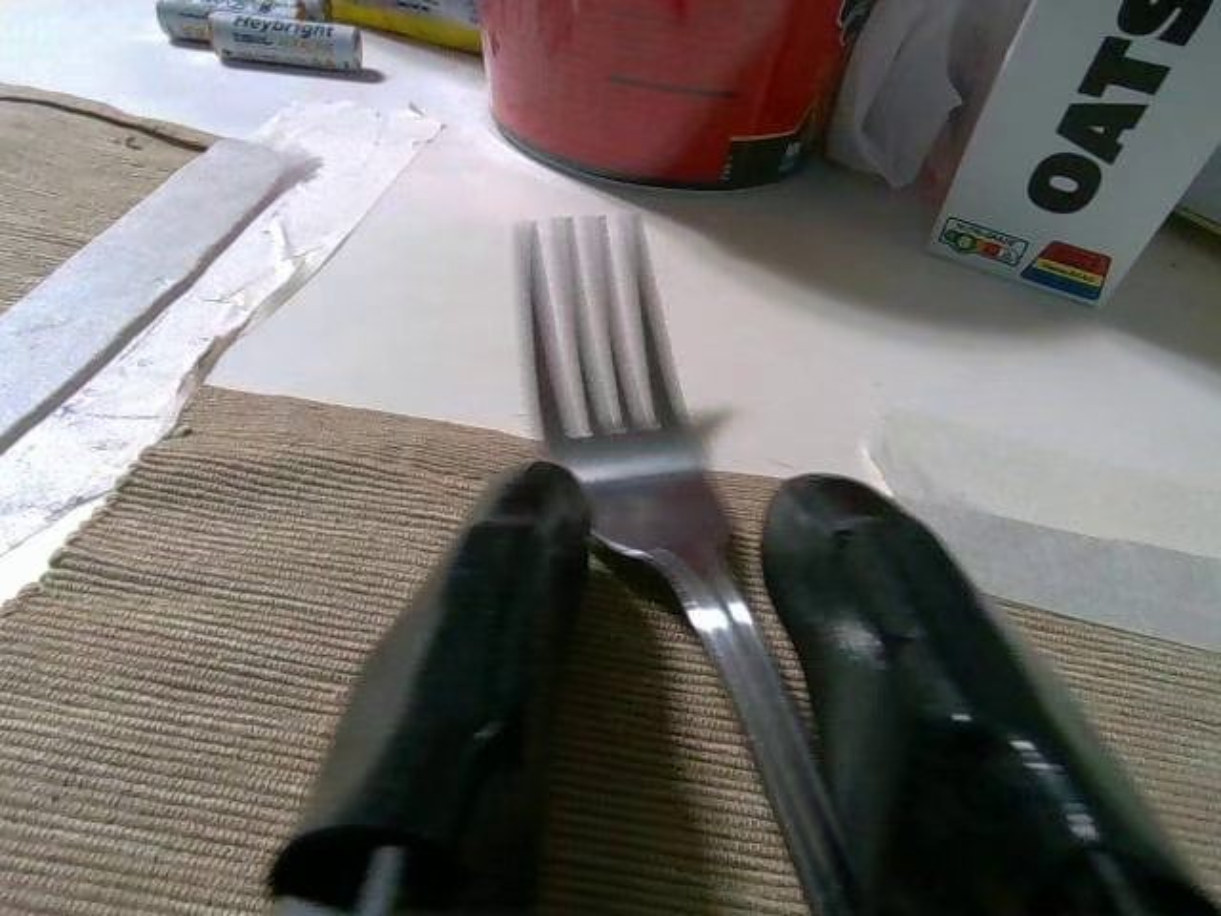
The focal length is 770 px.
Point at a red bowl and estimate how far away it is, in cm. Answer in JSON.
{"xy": [659, 86], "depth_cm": 19.3}
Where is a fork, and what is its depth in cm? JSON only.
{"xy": [605, 394], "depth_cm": 13.8}
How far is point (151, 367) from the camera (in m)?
0.133
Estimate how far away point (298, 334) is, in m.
0.145
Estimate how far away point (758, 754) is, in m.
0.091
